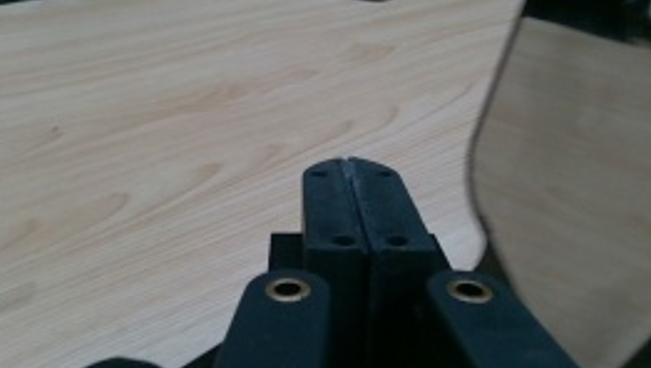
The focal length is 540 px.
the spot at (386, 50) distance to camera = 0.383 metres
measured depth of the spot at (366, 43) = 0.388 metres
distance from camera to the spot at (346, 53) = 0.376 metres
